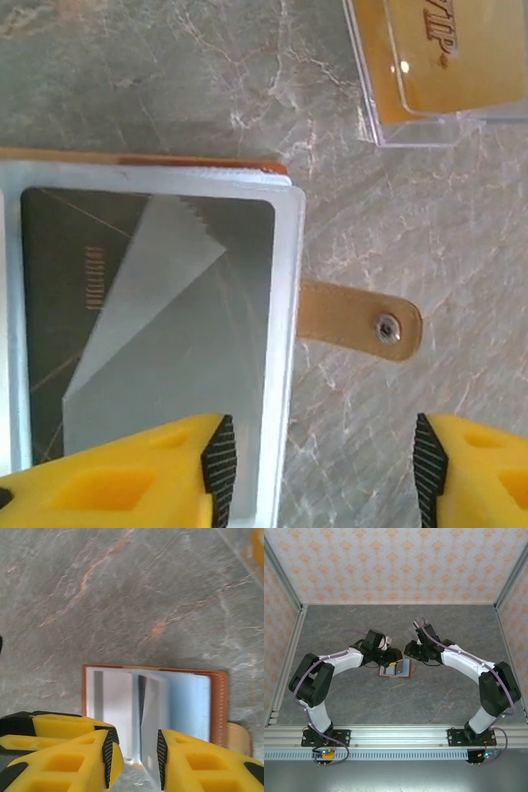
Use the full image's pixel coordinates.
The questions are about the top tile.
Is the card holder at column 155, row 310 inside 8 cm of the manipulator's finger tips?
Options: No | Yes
Yes
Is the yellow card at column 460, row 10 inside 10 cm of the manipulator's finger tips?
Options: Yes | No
No
